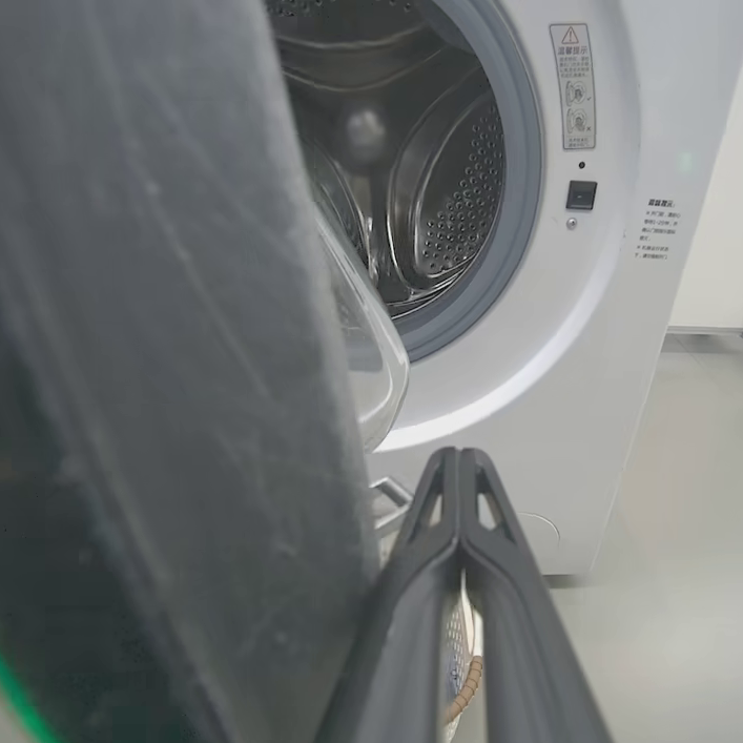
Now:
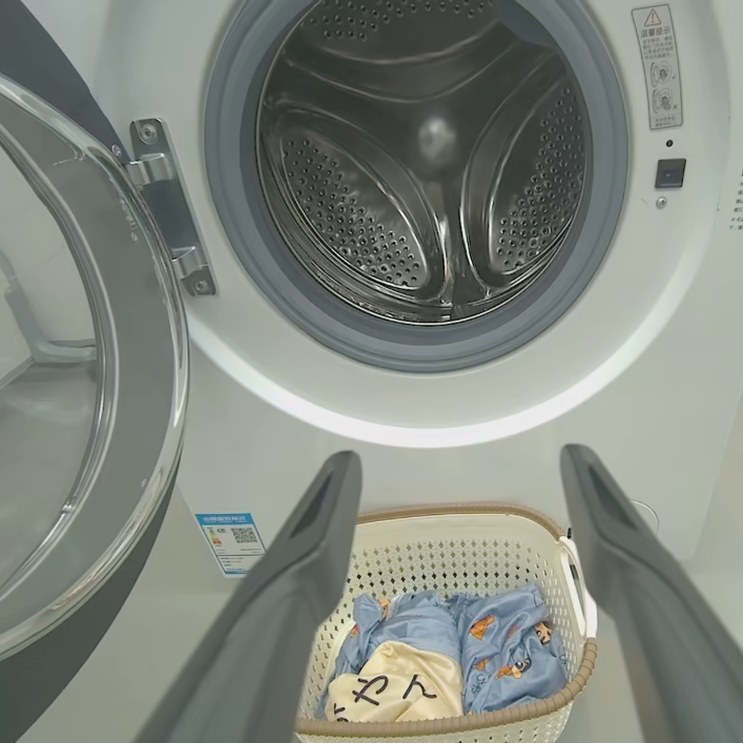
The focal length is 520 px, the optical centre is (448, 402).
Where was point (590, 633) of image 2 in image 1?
[477, 650]
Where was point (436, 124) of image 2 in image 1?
[366, 116]
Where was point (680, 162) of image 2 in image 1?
[591, 185]
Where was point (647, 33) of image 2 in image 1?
[565, 50]
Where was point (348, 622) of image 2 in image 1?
hidden
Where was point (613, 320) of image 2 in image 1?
[521, 334]
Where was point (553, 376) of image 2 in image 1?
[460, 386]
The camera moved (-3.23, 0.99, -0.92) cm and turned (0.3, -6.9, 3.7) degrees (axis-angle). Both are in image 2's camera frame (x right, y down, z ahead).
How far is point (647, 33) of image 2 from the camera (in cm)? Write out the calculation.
In image 1: (565, 50)
Lens distortion: too large to triangulate
Depth by eye: about 36.1 cm
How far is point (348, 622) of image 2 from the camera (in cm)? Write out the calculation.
In image 1: hidden, so can't triangulate
Depth by eye: about 57.7 cm
